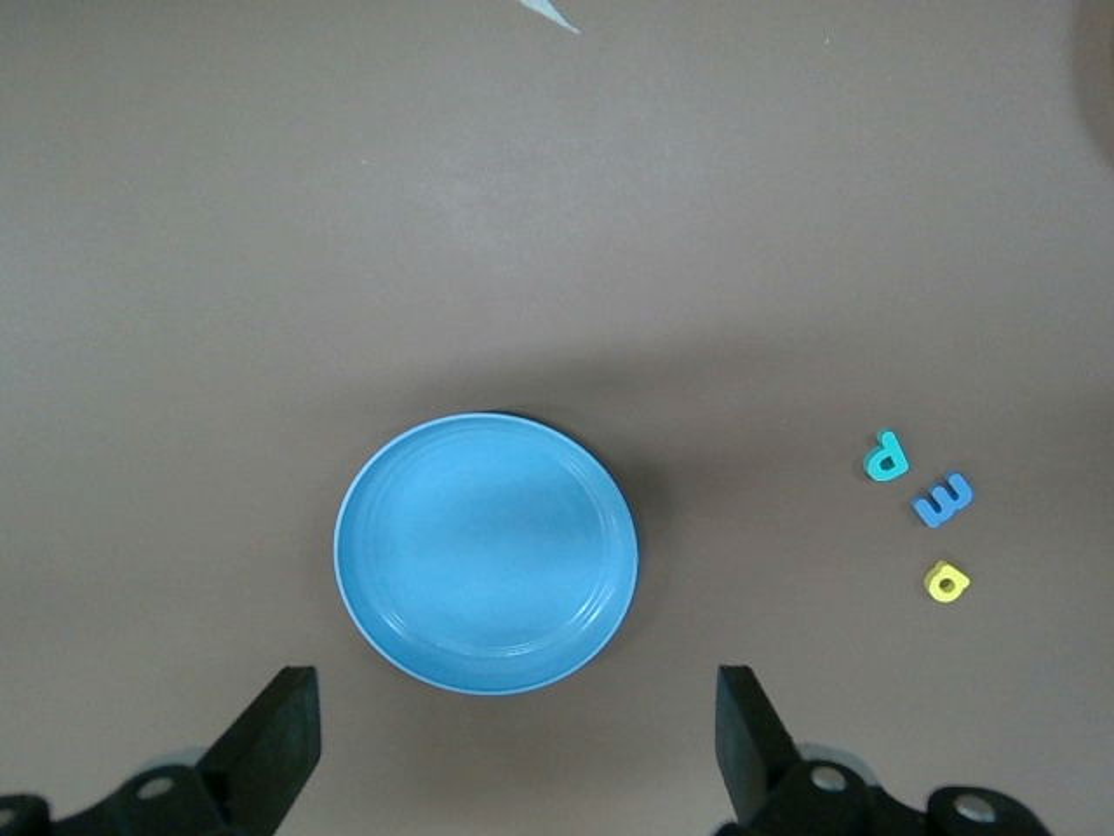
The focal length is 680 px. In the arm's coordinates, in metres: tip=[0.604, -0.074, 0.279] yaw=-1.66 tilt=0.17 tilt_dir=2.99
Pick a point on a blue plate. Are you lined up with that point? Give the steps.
Blue plate: pixel (488, 554)
Going straight down, the gripper lands at: (550, 411)
Gap right in the image ~ -0.045 m
Gap up in the image ~ -0.096 m
Image right, in the arm's axes = (cos(yaw), sin(yaw)) = (cos(-1.66), sin(-1.66)) = (-0.089, -0.996)
Image up, in the arm's axes = (-sin(yaw), cos(yaw)) = (0.996, -0.089)
Move = gap right * image right + gap up * image up = -0.045 * (-0.089, -0.996) + (-0.096) * (0.996, -0.089) = (-0.092, 0.053) m
Target = tip + move = (0.604, -0.074) + (-0.092, 0.053) = (0.512, -0.021) m
Length of the move = sqrt((-0.092)**2 + 0.053**2) = 0.106 m
Lined up (within 0.02 m)? 0.106 >= 0.02, so no
